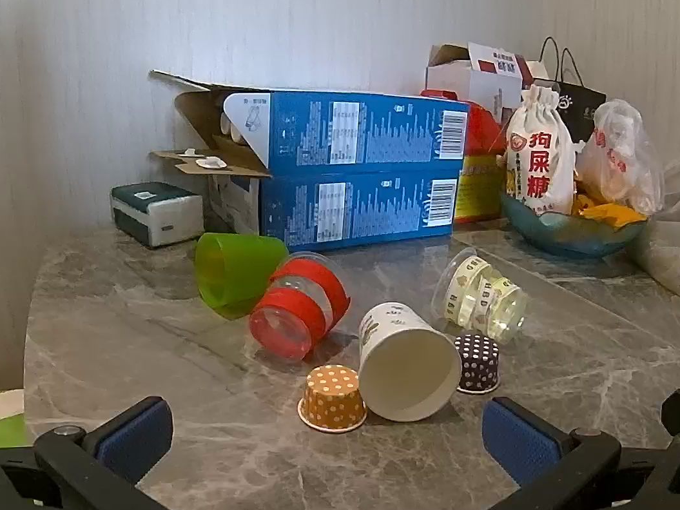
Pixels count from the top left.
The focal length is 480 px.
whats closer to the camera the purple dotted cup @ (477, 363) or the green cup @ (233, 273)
The purple dotted cup is the nearer one.
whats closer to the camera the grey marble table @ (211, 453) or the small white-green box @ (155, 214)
The grey marble table is the nearer one.
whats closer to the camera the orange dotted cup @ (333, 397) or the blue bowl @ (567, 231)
The orange dotted cup is the nearer one.
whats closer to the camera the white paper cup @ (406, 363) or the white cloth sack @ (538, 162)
The white paper cup is the nearer one.
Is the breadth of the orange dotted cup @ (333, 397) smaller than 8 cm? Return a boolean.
true
